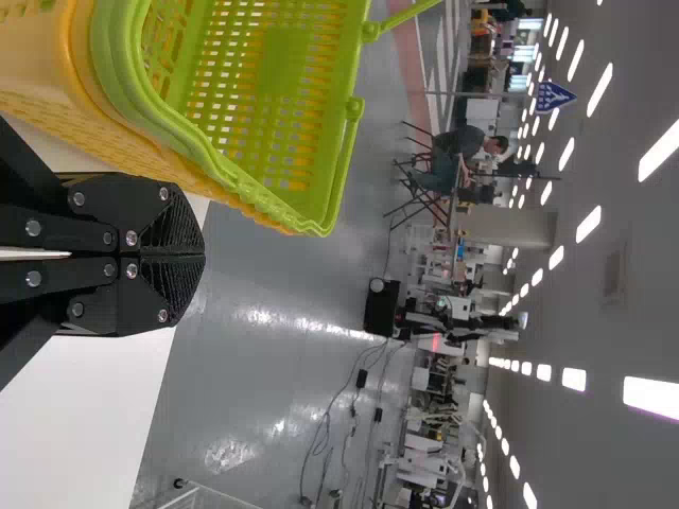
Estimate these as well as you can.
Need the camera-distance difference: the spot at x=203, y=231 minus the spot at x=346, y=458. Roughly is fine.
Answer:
-2.9 meters
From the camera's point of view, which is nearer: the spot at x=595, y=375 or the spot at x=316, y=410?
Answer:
The spot at x=316, y=410
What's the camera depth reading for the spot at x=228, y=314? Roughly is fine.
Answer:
1.9 meters
